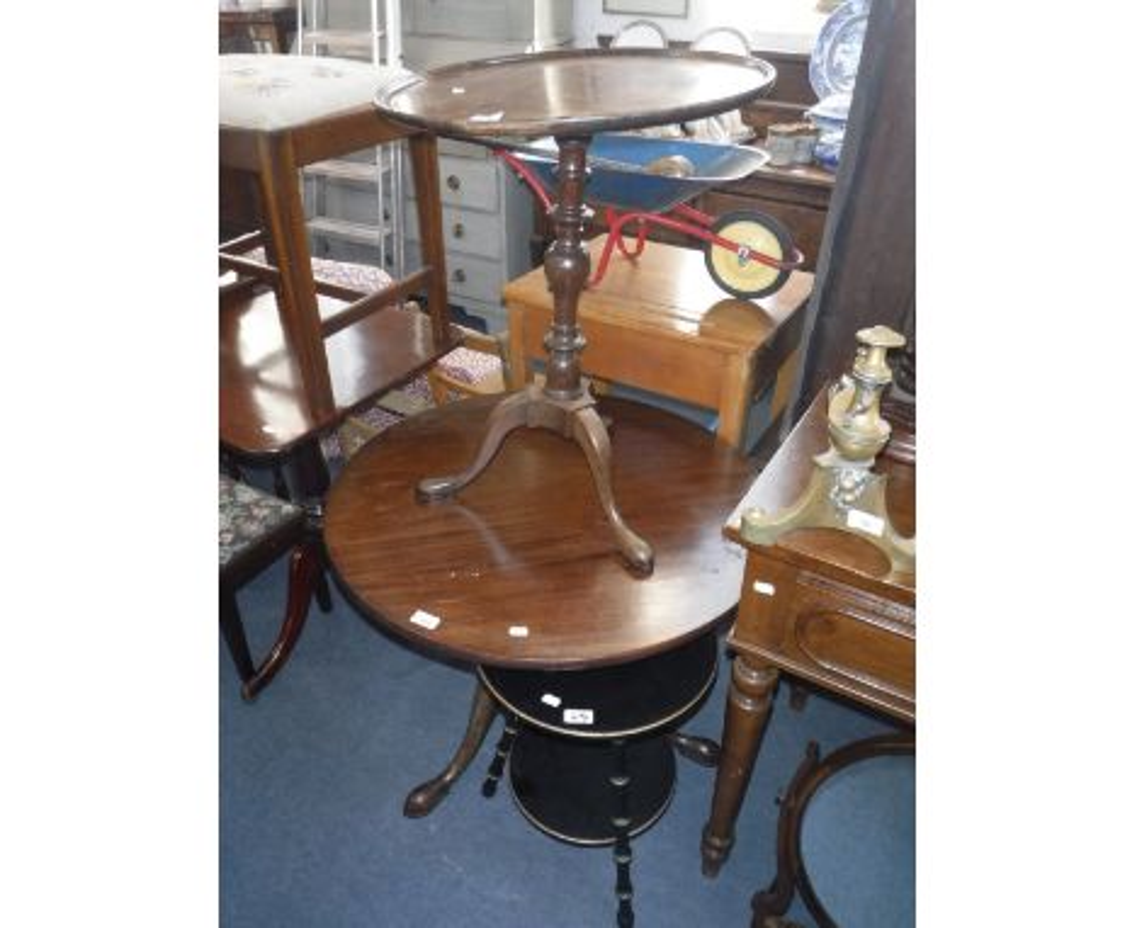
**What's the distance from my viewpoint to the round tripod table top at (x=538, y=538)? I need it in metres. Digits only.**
2.00

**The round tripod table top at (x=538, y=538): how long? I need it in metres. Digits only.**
0.75

